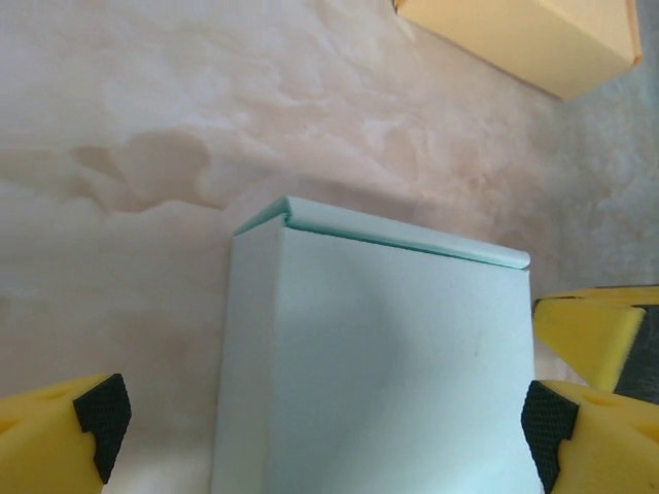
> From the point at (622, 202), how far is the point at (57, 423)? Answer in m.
about 0.352 meters
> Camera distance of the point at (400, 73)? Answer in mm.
about 191 millimeters
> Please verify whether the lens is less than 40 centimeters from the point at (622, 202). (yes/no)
yes
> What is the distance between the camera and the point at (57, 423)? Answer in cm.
about 7.1 centimeters
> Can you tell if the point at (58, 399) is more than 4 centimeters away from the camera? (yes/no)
yes
